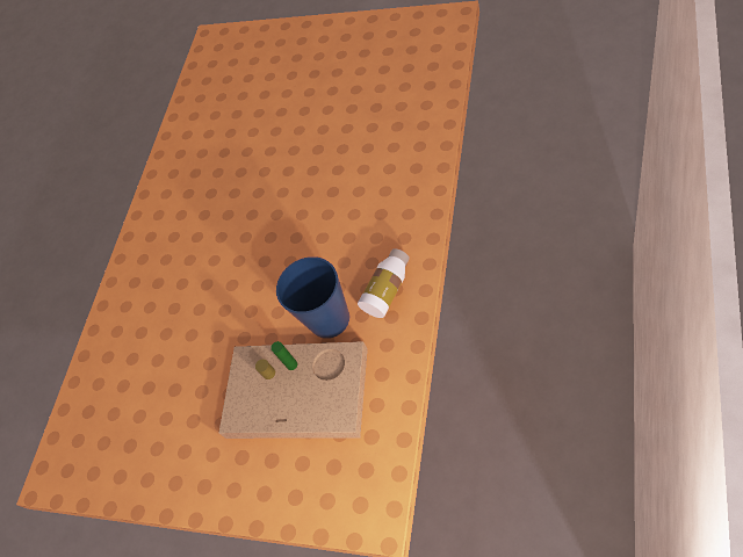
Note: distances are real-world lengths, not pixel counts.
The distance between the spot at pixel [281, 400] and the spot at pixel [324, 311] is 14.4cm.
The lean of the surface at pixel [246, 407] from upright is 90 degrees.
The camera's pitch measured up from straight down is 33 degrees.
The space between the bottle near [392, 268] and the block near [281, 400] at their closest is 5.0cm.
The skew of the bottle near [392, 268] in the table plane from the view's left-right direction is 62 degrees.
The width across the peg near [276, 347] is 1.7cm.
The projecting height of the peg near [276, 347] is 6.3cm.
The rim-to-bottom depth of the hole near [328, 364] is 0.7cm.
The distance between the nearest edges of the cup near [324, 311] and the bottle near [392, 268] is 1.6cm.
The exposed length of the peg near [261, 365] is 2.9cm.
